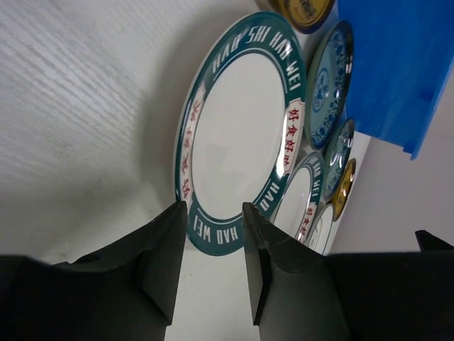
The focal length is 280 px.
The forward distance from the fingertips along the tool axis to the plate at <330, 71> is 0.240 m.
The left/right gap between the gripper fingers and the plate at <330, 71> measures 0.135 m to the right.
